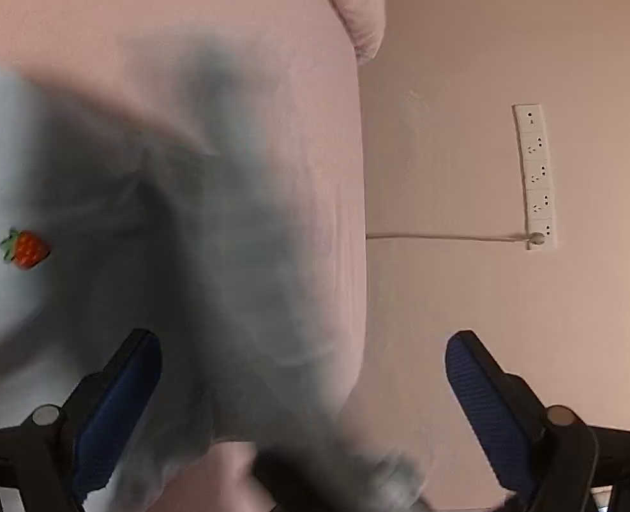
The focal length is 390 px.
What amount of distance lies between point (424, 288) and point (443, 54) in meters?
0.63

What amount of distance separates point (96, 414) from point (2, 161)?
0.09m

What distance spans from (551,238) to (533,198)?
0.358 feet

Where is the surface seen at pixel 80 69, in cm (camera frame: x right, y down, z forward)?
(-10.1, -7.8, 13.2)

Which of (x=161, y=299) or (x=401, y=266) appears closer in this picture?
(x=161, y=299)

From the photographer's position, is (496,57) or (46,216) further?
(496,57)

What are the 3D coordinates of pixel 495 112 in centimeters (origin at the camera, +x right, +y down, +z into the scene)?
(46.9, -36.3, 88.8)

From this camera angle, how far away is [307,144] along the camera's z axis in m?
0.41

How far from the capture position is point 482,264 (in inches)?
36.01

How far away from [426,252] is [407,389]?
36.7 centimetres

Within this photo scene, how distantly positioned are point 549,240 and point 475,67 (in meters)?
0.49

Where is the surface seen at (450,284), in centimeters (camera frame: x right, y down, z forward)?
(34.0, 7.5, 94.4)

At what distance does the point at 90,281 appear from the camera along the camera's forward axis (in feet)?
0.47

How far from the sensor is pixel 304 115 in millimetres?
396

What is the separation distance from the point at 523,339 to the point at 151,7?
101.1cm

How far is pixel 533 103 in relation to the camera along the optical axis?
0.85 metres

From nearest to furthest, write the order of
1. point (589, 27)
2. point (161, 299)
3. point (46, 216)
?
point (46, 216), point (161, 299), point (589, 27)

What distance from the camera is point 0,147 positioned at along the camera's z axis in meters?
0.10

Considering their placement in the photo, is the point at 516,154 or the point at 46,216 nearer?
the point at 46,216

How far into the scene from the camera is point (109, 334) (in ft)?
0.51

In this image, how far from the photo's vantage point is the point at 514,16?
0.85 metres

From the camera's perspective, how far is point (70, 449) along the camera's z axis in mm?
61

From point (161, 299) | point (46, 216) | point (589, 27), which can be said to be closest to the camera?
point (46, 216)
